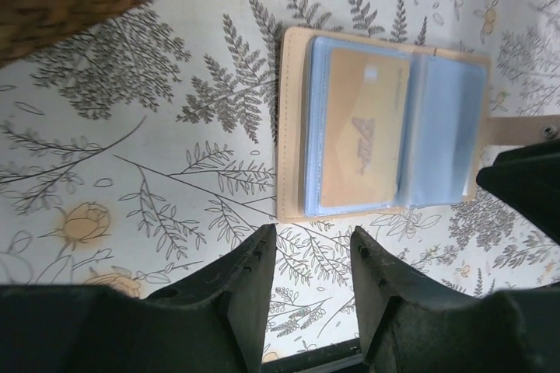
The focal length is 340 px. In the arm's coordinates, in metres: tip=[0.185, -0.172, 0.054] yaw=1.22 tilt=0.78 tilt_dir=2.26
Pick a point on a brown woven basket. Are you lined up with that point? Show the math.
Brown woven basket: pixel (27, 23)
Where the gripper would land, going straight down: (277, 207)
Offset right in the picture ≈ -0.090 m
Offset up in the picture ≈ 0.077 m
Picture right, in the arm's axes = (cos(yaw), sin(yaw)) = (cos(1.22), sin(1.22)) = (0.344, 0.939)
Picture up, in the arm's axes = (-sin(yaw), cos(yaw)) = (-0.939, 0.344)
Move = offset right · picture right + offset up · picture up = -0.090 · (0.344, 0.939) + 0.077 · (-0.939, 0.344) = (-0.103, -0.058) m
Target = tip + move = (0.185, -0.172) + (-0.103, -0.058) = (0.082, -0.230) m
Length of the move = √((-0.103)² + (-0.058)²) = 0.118 m
Lined up (within 0.02 m)? 0.118 ≥ 0.02, so no
